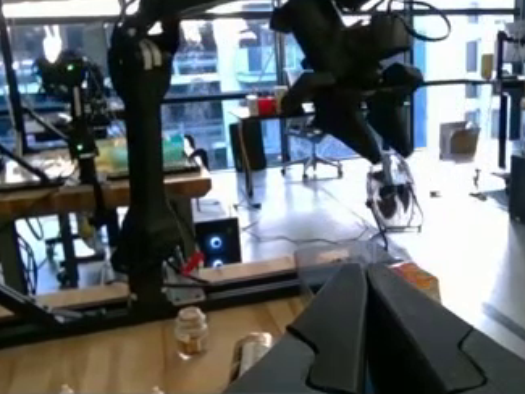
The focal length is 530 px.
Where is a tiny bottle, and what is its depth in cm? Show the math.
Location: (191, 320)
Opposite edges: (191, 307), (191, 357)
Size in the image = 357 - 307 = 50 px
True size ~ 6.7 cm
Depth = focal length * true size / size in the image = 530 * 6.7 / 50 = 71.0 cm
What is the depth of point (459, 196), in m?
4.446
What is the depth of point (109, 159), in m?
1.892
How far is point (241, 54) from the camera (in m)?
4.246
